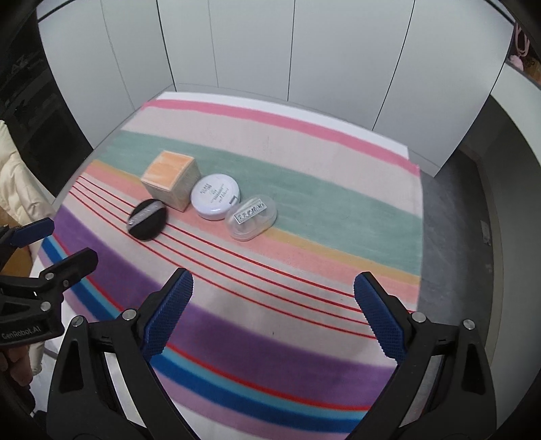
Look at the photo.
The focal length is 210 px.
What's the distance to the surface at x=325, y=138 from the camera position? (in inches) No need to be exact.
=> Around 12 in.
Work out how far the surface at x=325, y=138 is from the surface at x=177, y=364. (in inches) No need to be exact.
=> I'd say 14 in.
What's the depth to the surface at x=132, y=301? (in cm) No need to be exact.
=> 18 cm or so.
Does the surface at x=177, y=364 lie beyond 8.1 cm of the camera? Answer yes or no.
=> Yes.
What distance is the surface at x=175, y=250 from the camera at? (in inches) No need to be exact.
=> About 8 in from the camera.
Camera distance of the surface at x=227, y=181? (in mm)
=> Estimated at 236 mm.
